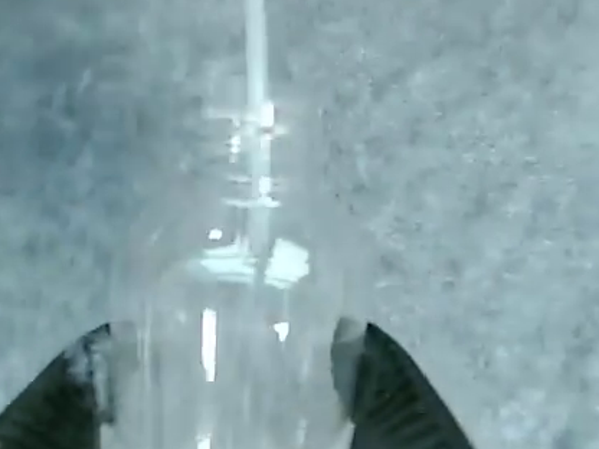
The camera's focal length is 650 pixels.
Looking through the camera, point (110, 65) is about 18 cm away.
A straight line from point (524, 382) to point (320, 10) would be 14 cm long.
The z-distance from the camera to point (53, 203) is 18 cm.
The depth at point (85, 382) is 10 cm.
From the viewpoint of this photo, point (524, 382) is 22 cm away.
The distance of point (85, 382) from point (53, 203) is about 9 cm.
